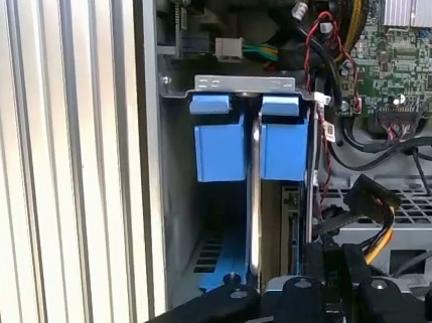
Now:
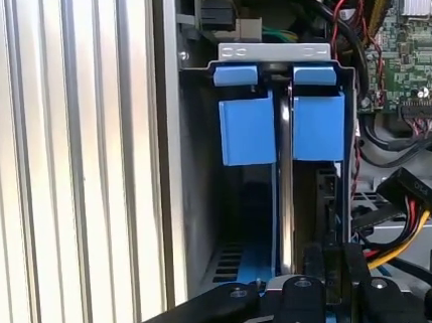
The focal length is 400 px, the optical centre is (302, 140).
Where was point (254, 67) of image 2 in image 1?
[226, 97]
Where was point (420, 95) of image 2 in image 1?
[396, 102]
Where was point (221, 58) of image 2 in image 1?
[197, 88]
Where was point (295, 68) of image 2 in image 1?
[264, 98]
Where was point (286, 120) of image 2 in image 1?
[256, 140]
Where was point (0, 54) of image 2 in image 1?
[3, 49]
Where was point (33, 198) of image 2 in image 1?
[36, 183]
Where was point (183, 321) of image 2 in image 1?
on the gripper
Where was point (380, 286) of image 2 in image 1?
on the gripper
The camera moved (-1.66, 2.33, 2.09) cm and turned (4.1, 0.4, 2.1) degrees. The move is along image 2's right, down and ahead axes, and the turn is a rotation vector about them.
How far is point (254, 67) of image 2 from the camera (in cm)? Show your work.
Same point in image 1: (226, 97)
Lens distortion: small
Corrected for the turn = (226, 97) rotated by (-4.1, -0.4, -2.1) degrees = (222, 129)
Disparity in y = 129 - 67 = 62 px
Pixels from centre = 129 - 140 = -11 px
Depth = (focal length × move down - pixels from centre × move ahead) / disparity = (400 × 2.33 - (-11) × 2.09) / 62 = (932 - (-22.99)) / 62 = 954.99 / 62 = 15.4 cm
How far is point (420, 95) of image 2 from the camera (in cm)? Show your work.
Same point in image 1: (396, 102)
Lens distortion: small
Corrected for the turn = (396, 102) rotated by (-4.1, -0.4, -2.1) degrees = (392, 127)
Disparity in y = 127 - 95 = 32 px
Pixels from centre = 127 - 140 = -13 px
Depth = (focal length × move down - pixels from centre × move ahead) / disparity = (400 × 2.33 - (-13) × 2.09) / 32 = (932 - (-27.17)) / 32 = 959.17 / 32 = 30.0 cm
